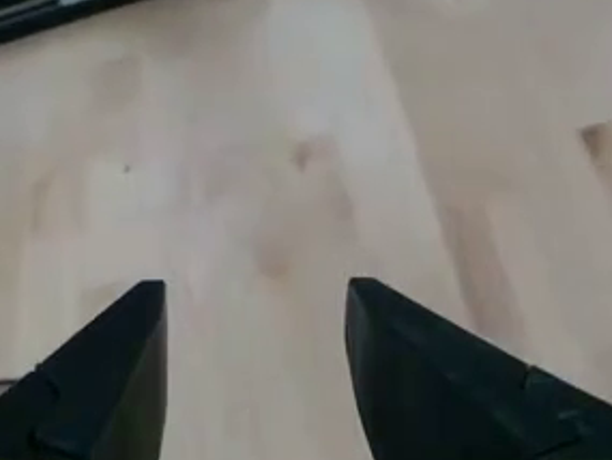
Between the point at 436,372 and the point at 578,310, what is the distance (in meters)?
0.347

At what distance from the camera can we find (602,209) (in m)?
0.428

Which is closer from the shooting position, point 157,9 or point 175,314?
point 175,314

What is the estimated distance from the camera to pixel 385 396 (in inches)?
3.63

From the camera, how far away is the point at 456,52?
19.99 inches

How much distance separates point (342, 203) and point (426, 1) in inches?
7.38

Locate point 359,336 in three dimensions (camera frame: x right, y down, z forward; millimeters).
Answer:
(7, 15, 103)

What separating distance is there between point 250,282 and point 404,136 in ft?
0.471

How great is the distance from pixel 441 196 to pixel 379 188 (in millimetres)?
39

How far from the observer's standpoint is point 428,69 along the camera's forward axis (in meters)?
0.504

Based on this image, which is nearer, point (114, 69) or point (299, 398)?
point (299, 398)

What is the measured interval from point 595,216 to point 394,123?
5.33 inches

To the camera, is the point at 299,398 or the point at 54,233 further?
the point at 54,233

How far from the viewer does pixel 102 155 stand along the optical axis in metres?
0.522

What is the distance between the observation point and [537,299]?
407mm

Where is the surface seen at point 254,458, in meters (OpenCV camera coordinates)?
(-0.030, 0.124, 0.387)

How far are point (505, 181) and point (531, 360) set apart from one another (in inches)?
4.41

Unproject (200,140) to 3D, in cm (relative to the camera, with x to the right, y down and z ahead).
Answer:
(-7.9, -6.7, 51.1)

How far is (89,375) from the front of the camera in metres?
0.071

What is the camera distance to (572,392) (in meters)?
0.075

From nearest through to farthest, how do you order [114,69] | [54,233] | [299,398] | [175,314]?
[299,398]
[175,314]
[54,233]
[114,69]

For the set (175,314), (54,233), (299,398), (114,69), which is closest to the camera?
(299,398)

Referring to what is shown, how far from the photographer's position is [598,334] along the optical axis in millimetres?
393
